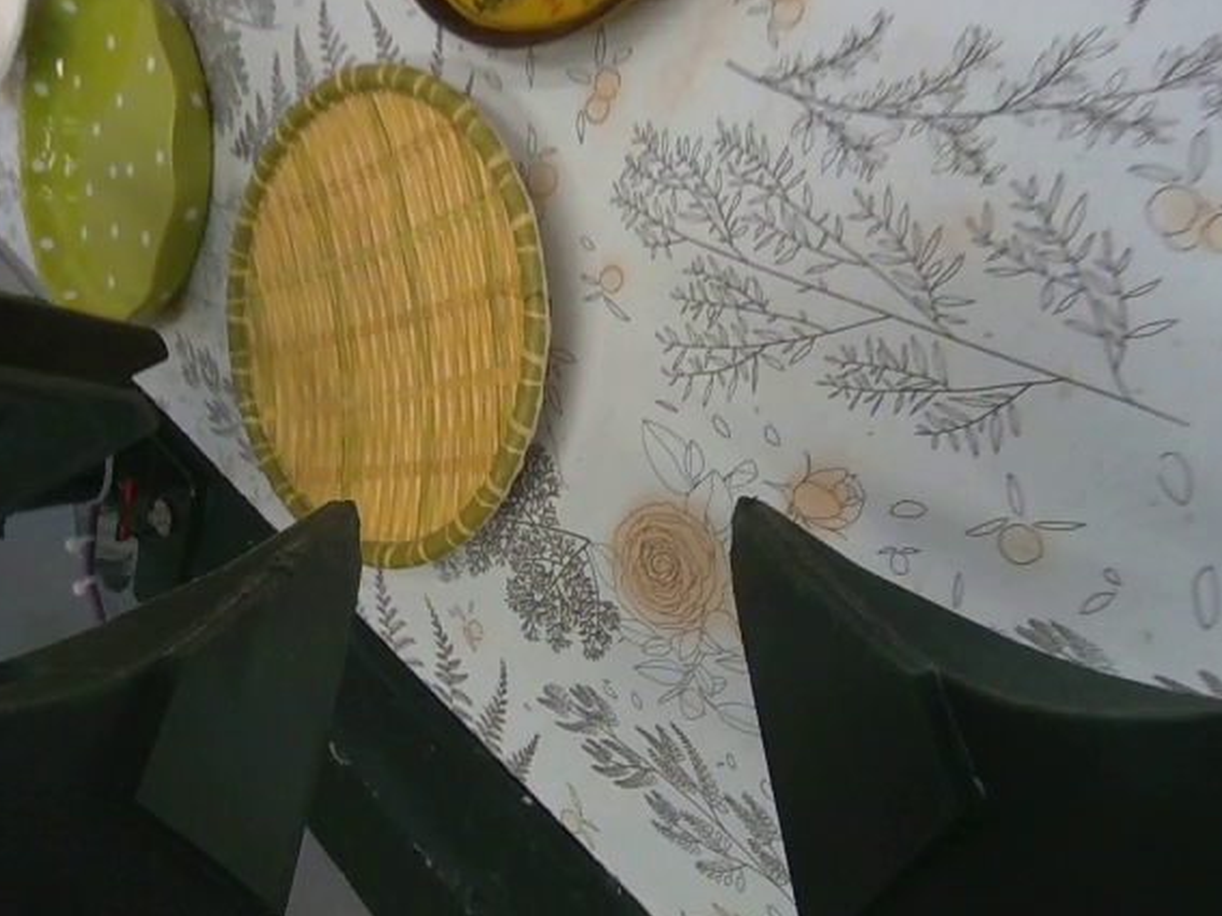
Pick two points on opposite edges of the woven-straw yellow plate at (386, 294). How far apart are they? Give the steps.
Physical size ~ 17.2 cm
Edges: (389, 67), (389, 565)
Size in the image = 565 - 67 = 498 px
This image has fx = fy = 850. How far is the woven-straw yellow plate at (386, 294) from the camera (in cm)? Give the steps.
Depth = focal length * physical size / size in the image = 850 * 17.2 / 498 = 29.4 cm
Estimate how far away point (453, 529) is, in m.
0.278
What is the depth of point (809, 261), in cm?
21.8
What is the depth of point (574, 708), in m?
0.284
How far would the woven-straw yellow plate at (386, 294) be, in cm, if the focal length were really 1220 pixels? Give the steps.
Depth = focal length * physical size / size in the image = 1220 * 17.2 / 498 = 42.1 cm
